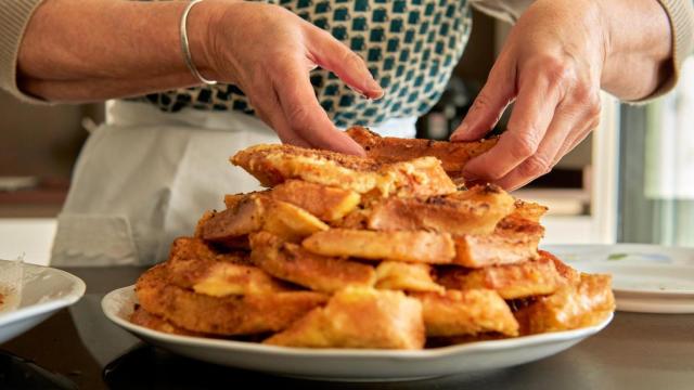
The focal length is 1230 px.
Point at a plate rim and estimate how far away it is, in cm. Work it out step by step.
Pixel: (352, 354)
Opposite edges: (105, 311), (608, 324)
Apparent size = √((608 - 105)² + (324 - 311)²) = 503 px
Real size ≈ 26.2 cm
Depth = focal length × real size / apparent size = 1230 × 26.2 / 503 = 64.1 cm
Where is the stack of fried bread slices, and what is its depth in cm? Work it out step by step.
Pixel: (369, 255)
Opposite edges: (138, 281), (606, 277)
Apparent size = √((606 - 138)² + (281 - 277)²) = 468 px
Real size ≈ 26.7 cm
Depth = focal length × real size / apparent size = 1230 × 26.7 / 468 = 70.2 cm
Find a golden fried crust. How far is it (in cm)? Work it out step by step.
Pixel: (344, 171)
Opposite edges: (231, 158), (454, 184)
Apparent size = √((454 - 231)² + (184 - 158)²) = 225 px
Real size ≈ 13.6 cm
Depth = focal length × real size / apparent size = 1230 × 13.6 / 225 = 74.3 cm
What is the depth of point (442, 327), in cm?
67.3
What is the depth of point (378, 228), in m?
0.695
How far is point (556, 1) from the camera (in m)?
0.981
